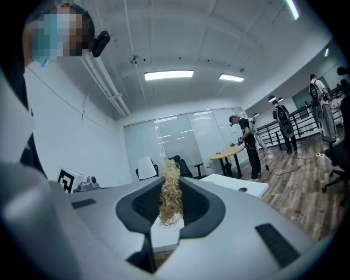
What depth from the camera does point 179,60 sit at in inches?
79.69

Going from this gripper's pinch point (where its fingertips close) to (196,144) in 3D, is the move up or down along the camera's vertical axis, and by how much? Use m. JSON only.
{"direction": "down", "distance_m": 0.183}

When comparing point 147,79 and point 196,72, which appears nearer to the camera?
point 147,79

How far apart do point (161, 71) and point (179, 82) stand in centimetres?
151.2

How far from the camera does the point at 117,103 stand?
1.888 metres

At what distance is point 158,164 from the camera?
2279 millimetres

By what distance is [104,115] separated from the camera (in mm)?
1821

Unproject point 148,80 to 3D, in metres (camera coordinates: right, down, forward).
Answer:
(-0.837, -1.880, 2.377)

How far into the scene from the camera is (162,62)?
193.8 cm

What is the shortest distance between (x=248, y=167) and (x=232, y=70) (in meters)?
3.737

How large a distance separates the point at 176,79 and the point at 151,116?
5.353ft

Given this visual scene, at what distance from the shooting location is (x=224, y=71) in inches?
97.40

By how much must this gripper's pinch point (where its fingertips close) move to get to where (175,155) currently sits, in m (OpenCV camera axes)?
(0.053, 0.490, 2.294)

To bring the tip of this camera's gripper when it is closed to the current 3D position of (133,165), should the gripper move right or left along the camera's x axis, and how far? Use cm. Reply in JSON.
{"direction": "left", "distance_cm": 118.3}

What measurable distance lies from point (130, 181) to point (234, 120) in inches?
127.35

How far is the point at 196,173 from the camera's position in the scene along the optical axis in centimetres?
232.1

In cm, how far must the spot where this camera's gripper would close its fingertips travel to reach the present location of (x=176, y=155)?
212.8

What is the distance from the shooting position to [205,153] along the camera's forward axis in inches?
99.38

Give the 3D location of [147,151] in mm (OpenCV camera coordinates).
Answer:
(-771, 411, 2344)

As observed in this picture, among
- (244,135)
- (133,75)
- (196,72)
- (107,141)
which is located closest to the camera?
(244,135)

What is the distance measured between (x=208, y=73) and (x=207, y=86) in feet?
2.605

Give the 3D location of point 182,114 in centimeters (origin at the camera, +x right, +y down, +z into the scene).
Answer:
(30.1, -78.6, 280.1)

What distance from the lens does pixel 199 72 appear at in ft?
8.242

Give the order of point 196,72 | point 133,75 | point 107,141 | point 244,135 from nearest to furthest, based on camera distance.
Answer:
point 244,135
point 107,141
point 133,75
point 196,72

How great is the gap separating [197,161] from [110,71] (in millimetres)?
3621

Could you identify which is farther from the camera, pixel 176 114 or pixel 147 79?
pixel 176 114

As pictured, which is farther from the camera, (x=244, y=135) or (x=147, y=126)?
(x=147, y=126)
